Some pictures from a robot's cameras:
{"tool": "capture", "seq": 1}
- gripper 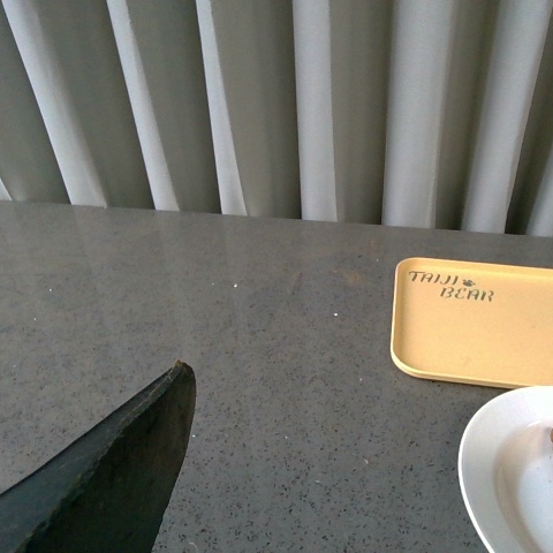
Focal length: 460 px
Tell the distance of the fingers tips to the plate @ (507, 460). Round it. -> 12 inches.
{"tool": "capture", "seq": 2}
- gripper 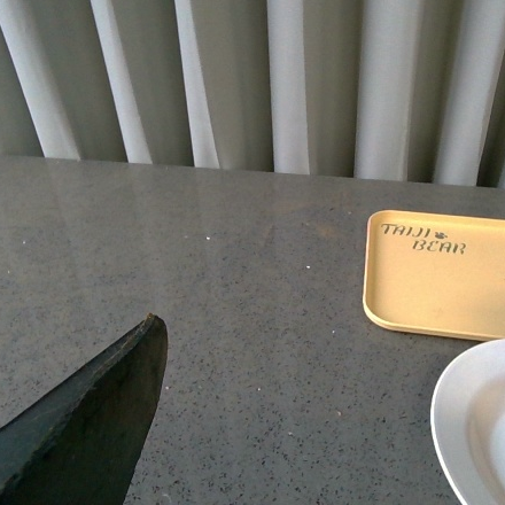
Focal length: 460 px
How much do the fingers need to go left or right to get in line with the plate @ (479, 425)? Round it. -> Right: 5 inches.
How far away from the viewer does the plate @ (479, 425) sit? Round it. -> 14 inches.
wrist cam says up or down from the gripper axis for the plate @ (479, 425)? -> Down.
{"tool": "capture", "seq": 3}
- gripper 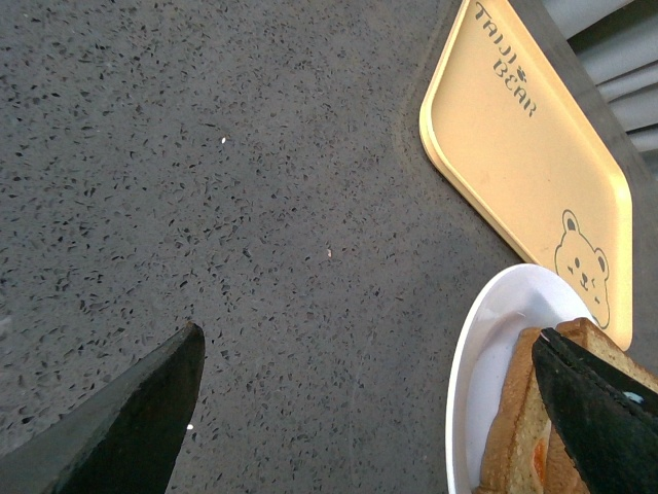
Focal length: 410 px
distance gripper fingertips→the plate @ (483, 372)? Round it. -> 7 inches.
